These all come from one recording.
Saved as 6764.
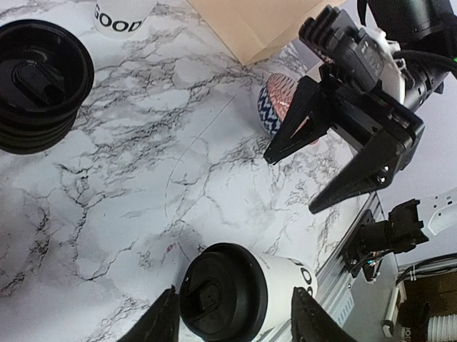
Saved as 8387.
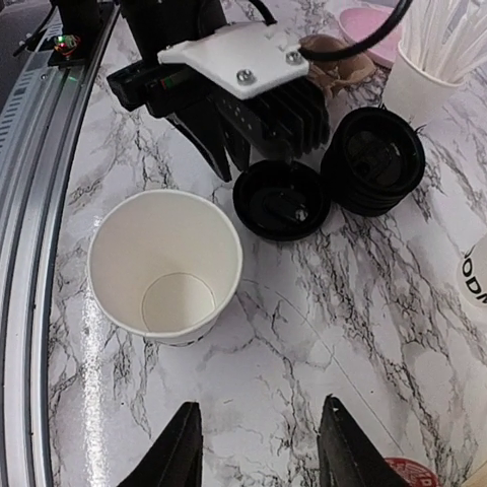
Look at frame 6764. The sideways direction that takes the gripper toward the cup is left.
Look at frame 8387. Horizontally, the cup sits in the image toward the right.
